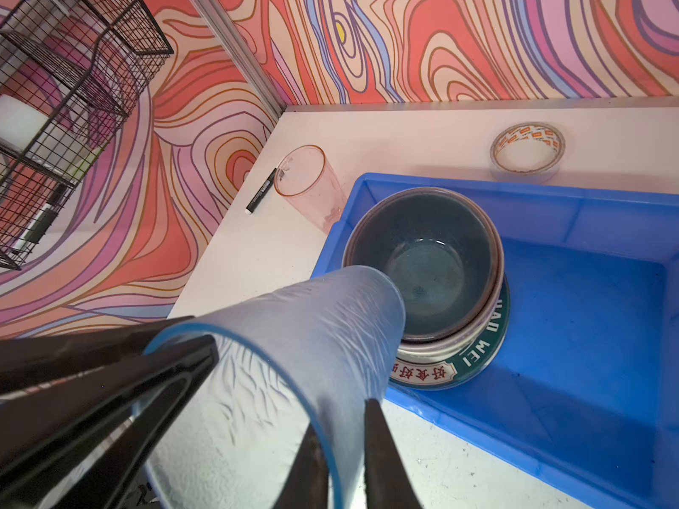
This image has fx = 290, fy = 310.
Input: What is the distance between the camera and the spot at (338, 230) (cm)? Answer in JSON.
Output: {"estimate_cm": 38.1}
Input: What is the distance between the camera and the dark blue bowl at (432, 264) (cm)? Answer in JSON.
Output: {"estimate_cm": 31.5}
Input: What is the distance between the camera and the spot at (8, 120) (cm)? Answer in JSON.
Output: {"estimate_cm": 33.9}
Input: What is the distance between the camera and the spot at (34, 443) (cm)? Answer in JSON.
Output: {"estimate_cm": 6.6}
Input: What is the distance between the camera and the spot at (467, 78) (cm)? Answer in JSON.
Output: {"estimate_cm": 49.0}
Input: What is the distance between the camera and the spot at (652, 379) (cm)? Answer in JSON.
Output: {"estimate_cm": 26.4}
